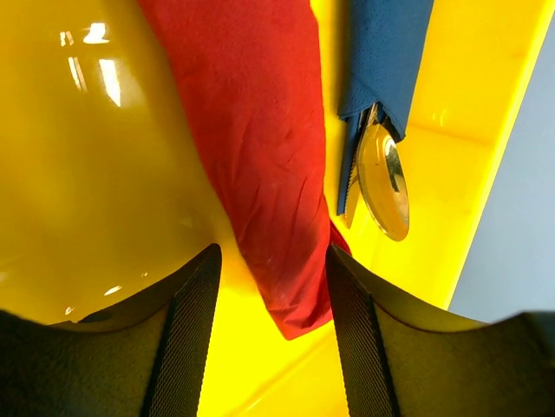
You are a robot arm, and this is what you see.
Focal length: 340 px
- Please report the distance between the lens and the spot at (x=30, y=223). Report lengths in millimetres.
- 97 millimetres.
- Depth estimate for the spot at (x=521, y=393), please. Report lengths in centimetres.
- 4 centimetres.
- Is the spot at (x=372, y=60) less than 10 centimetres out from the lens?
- Nope.
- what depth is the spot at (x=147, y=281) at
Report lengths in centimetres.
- 13 centimetres.
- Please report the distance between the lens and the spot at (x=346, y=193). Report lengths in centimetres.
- 19 centimetres.
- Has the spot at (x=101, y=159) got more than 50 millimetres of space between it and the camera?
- Yep.
